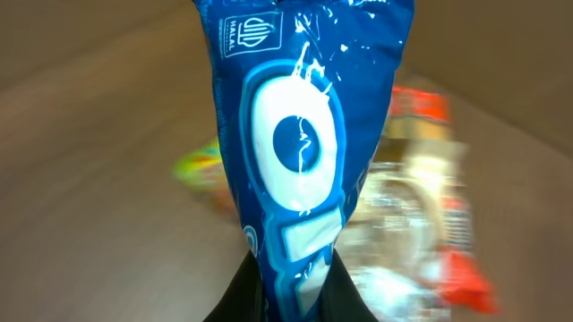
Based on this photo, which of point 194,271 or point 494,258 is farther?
point 494,258

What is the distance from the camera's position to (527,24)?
0.384 meters

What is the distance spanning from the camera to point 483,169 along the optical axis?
0.415 m

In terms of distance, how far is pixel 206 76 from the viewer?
415mm

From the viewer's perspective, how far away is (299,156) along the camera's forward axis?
6.2 centimetres

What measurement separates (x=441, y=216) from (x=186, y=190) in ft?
0.893

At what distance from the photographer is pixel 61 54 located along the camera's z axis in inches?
14.82

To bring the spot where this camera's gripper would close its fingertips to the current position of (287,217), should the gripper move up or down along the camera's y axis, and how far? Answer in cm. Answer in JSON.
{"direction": "up", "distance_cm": 2.2}

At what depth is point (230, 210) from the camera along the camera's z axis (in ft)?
0.959

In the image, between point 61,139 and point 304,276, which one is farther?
point 61,139

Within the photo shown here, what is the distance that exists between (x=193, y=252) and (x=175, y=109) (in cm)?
18.8

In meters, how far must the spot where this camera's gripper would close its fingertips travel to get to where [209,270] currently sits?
0.206

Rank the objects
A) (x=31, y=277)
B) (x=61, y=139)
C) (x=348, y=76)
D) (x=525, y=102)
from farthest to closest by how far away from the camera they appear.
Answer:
(x=525, y=102)
(x=61, y=139)
(x=31, y=277)
(x=348, y=76)

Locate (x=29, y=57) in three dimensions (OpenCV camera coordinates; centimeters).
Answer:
(-31.3, -12.6, 35.0)

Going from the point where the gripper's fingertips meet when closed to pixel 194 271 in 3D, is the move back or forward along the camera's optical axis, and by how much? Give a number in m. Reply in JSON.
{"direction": "forward", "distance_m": 0.177}

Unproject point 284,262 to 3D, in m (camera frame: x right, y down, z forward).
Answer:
(-0.001, 0.022, 0.064)

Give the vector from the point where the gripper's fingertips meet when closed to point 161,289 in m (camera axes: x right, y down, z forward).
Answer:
(-0.112, 0.081, 0.164)

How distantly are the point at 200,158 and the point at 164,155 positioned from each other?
52mm

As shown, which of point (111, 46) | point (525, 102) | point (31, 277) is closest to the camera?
point (31, 277)

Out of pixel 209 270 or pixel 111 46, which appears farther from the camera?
pixel 111 46

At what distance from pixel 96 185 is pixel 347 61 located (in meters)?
0.320

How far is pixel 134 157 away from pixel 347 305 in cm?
32.2

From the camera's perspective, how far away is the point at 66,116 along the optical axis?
337 mm

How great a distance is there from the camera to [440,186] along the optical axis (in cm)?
31.9

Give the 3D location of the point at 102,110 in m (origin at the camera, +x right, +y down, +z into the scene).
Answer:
(-0.225, -0.062, 0.351)

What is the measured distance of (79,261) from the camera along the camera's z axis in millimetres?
259
